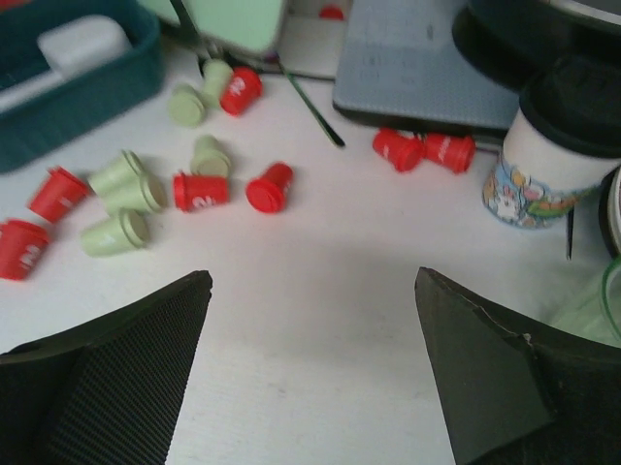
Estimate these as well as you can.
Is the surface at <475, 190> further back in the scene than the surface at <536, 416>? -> yes
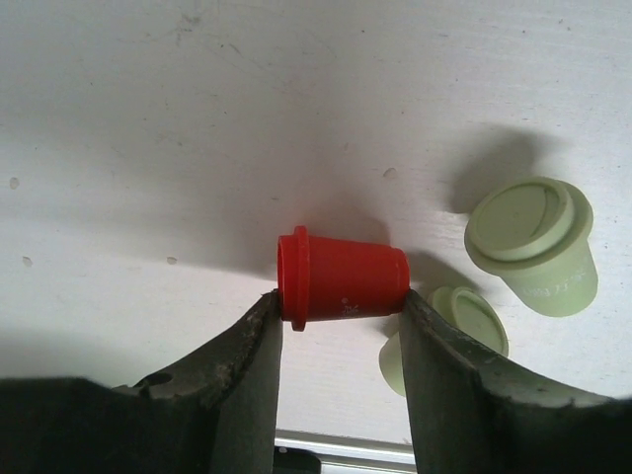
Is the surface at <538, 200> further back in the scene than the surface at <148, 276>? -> no
